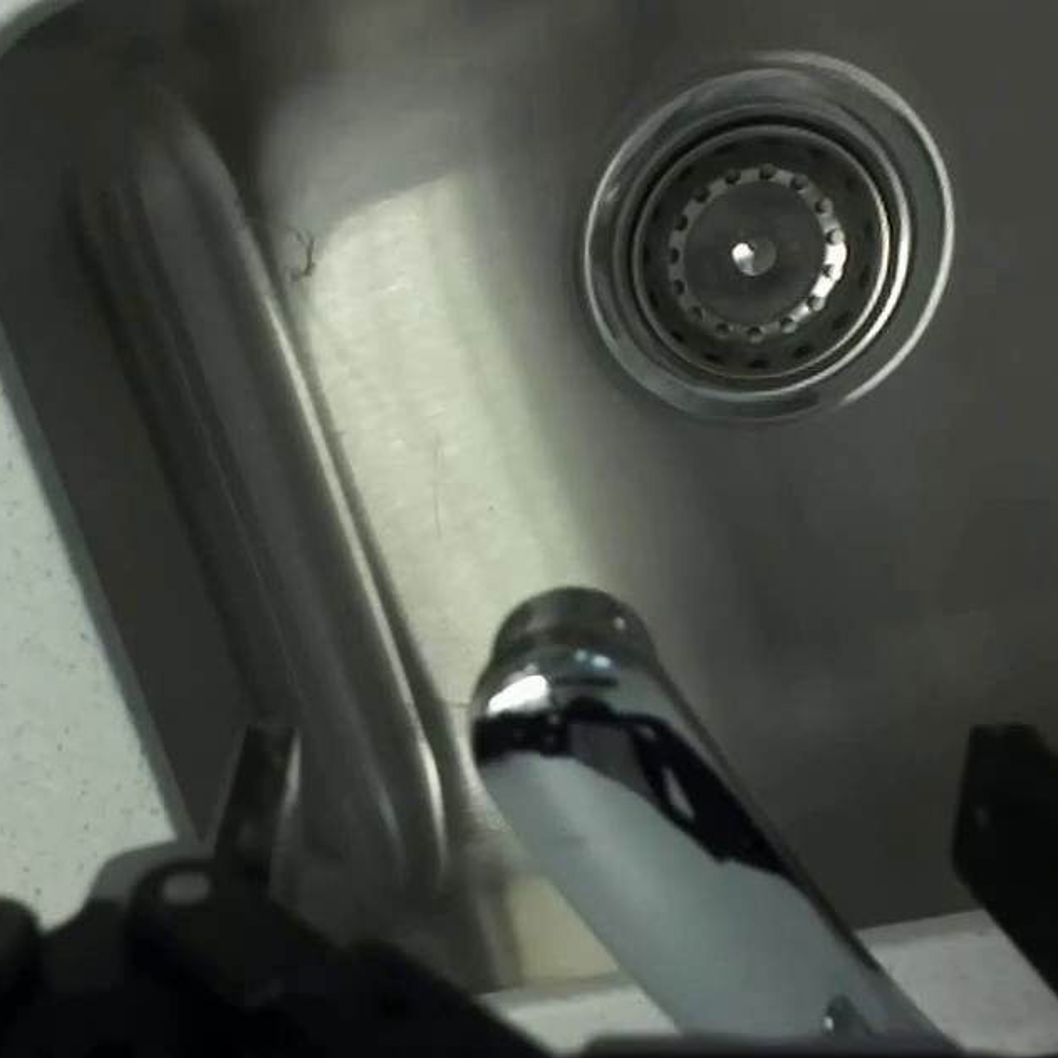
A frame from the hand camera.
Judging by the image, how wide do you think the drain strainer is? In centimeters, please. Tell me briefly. Approximately 11.7 cm.
